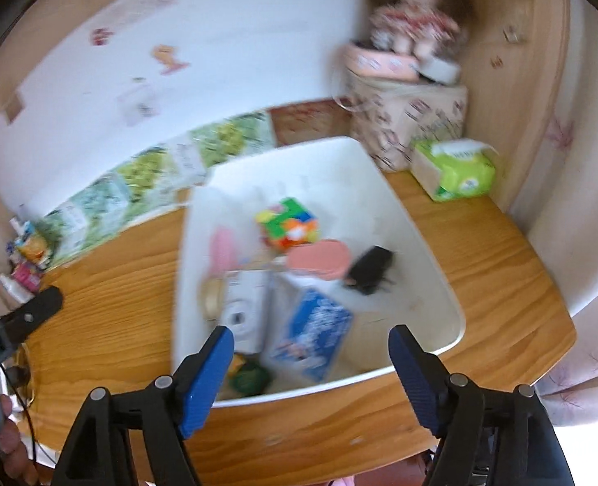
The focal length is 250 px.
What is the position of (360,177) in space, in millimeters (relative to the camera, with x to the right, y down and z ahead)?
(94, -102, 380)

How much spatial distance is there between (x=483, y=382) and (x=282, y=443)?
0.248m

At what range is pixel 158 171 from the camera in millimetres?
501

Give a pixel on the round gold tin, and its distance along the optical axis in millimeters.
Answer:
(211, 297), 278 millimeters

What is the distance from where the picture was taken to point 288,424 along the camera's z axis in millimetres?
228

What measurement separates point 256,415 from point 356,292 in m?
0.194

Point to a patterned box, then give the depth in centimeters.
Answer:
(407,119), 36.9 centimeters

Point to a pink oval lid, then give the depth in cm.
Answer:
(318, 259), 29.1 cm

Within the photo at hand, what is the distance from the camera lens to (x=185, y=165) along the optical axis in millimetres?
510

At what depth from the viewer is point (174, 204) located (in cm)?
48.4

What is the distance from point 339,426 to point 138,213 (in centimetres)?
55.8

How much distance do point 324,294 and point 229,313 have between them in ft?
0.347

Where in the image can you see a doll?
(411,24)

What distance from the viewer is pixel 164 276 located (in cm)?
37.6

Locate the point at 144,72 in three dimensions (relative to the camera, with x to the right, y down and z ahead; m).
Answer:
(-0.287, -0.320, 0.328)

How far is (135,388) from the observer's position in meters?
0.263

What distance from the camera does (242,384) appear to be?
22.2cm

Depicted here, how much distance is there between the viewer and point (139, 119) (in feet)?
1.296

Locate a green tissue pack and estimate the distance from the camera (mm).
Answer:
[456, 172], 347 mm

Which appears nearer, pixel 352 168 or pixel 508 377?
pixel 508 377

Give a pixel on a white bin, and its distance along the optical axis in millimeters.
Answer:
(385, 220), 323 millimeters

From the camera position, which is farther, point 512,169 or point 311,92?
point 311,92

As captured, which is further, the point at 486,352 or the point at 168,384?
the point at 486,352
